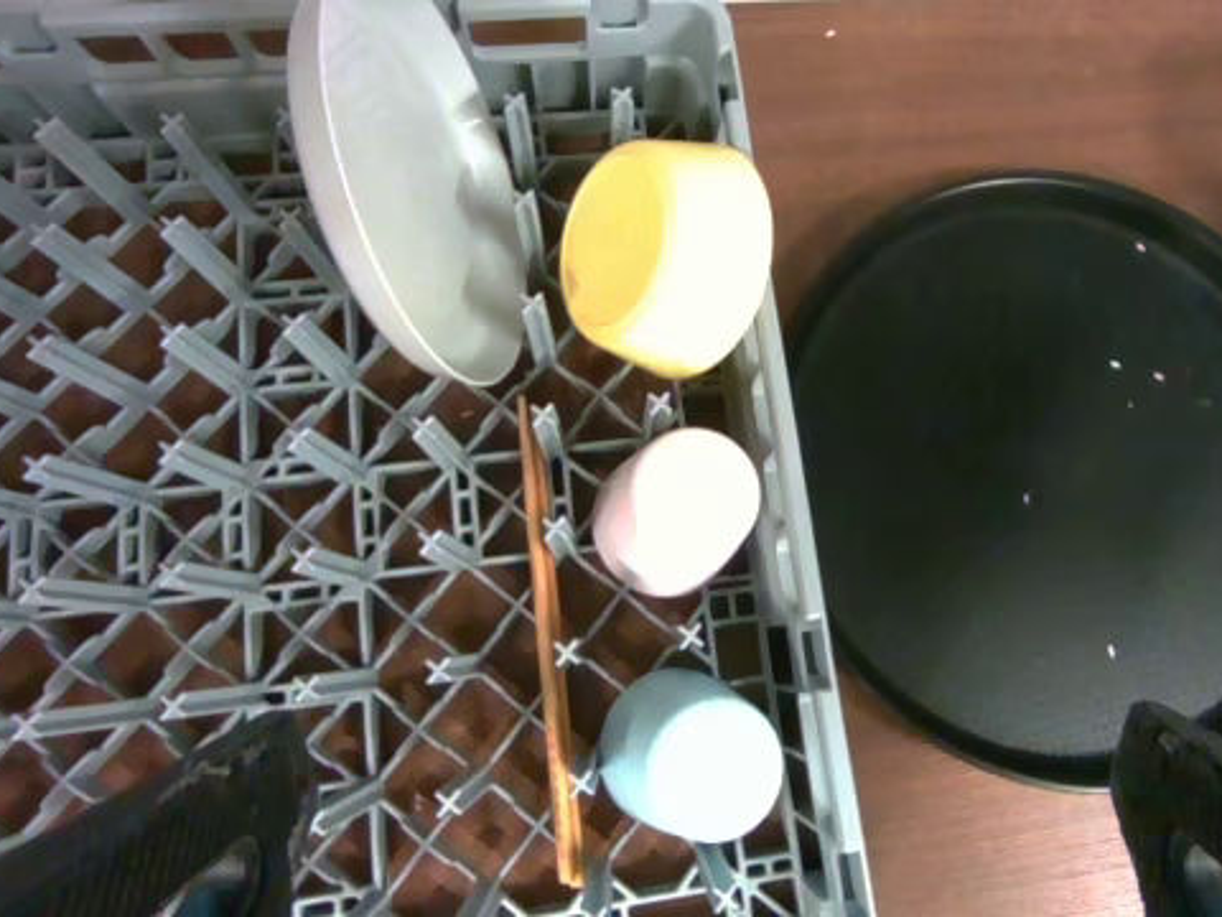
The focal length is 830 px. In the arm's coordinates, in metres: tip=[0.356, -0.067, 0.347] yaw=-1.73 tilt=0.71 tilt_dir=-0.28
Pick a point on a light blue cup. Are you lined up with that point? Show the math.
Light blue cup: pixel (696, 755)
Spot straight below the gripper: (648, 693)
Gap right in the image ≈ 0.018 m
Gap up in the image ≈ -0.023 m
Image right, in the arm's axes = (cos(yaw), sin(yaw)) = (cos(-1.73), sin(-1.73)) = (-0.159, -0.987)
Image up, in the arm's axes = (-sin(yaw), cos(yaw)) = (0.987, -0.159)
Move = gap right × image right + gap up × image up = 0.018 × (-0.159, -0.987) + (-0.023) × (0.987, -0.159) = (-0.026, -0.014) m
Target = tip + move = (0.356, -0.067) + (-0.026, -0.014) = (0.330, -0.081) m
Distance to move = √((-0.026)² + (-0.014)²) = 0.030 m
Lined up (within 0.02 m)? 0.030 ≥ 0.02, so no
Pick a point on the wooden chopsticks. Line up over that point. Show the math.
Wooden chopsticks: pixel (548, 635)
Spot straight below the gripper: (648, 693)
Gap right in the image ≈ -0.050 m
Gap up in the image ≈ 0.026 m
Image right, in the arm's axes = (cos(yaw), sin(yaw)) = (cos(-1.73), sin(-1.73)) = (-0.159, -0.987)
Image up, in the arm's axes = (-sin(yaw), cos(yaw)) = (0.987, -0.159)
Move = gap right × image right + gap up × image up = -0.050 × (-0.159, -0.987) + 0.026 × (0.987, -0.159) = (0.034, 0.045) m
Target = tip + move = (0.356, -0.067) + (0.034, 0.045) = (0.390, -0.022) m
Distance to move = √(0.034² + 0.045²) = 0.056 m
Already lined up (within 0.02 m)? 0.056 ≥ 0.02, so no
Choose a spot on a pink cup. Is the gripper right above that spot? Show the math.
Pink cup: pixel (678, 510)
Spot straight below the gripper: (648, 693)
Gap right in the image ≈ 0.009 m
Gap up in the image ≈ 0.076 m
Image right, in the arm's axes = (cos(yaw), sin(yaw)) = (cos(-1.73), sin(-1.73)) = (-0.159, -0.987)
Image up, in the arm's axes = (-sin(yaw), cos(yaw)) = (0.987, -0.159)
Move = gap right × image right + gap up × image up = 0.009 × (-0.159, -0.987) + 0.076 × (0.987, -0.159) = (0.074, -0.021) m
Target = tip + move = (0.356, -0.067) + (0.074, -0.021) = (0.430, -0.088) m
Distance to move = √(0.074² + (-0.021)²) = 0.077 m
Lined up (within 0.02 m)? 0.077 ≥ 0.02, so no
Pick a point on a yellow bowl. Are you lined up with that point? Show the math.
Yellow bowl: pixel (665, 255)
Spot straight below the gripper: (648, 693)
Gap right in the image ≈ 0.000 m
Gap up in the image ≈ 0.185 m
Image right, in the arm's axes = (cos(yaw), sin(yaw)) = (cos(-1.73), sin(-1.73)) = (-0.159, -0.987)
Image up, in the arm's axes = (-sin(yaw), cos(yaw)) = (0.987, -0.159)
Move = gap right × image right + gap up × image up = 0.000 × (-0.159, -0.987) + 0.185 × (0.987, -0.159) = (0.183, -0.029) m
Target = tip + move = (0.356, -0.067) + (0.183, -0.029) = (0.539, -0.096) m
Distance to move = √(0.183² + (-0.029)²) = 0.185 m
Lined up (within 0.02 m)? 0.185 ≥ 0.02, so no
